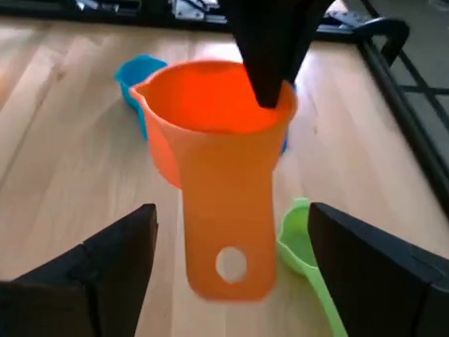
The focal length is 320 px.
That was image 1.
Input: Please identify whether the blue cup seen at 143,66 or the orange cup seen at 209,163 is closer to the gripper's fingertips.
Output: orange cup
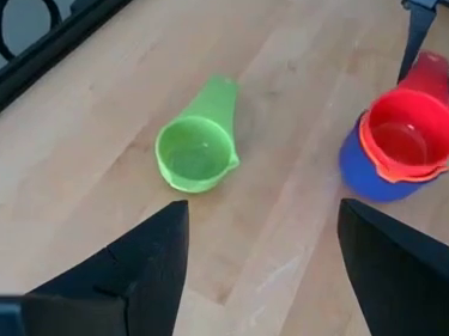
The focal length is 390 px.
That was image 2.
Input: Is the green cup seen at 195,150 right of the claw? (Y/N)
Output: N
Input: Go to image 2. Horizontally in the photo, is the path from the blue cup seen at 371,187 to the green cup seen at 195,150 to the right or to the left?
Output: left
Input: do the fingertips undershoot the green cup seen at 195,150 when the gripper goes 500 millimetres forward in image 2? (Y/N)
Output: N
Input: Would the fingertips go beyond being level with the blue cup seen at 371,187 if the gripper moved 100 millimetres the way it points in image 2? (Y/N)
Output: N
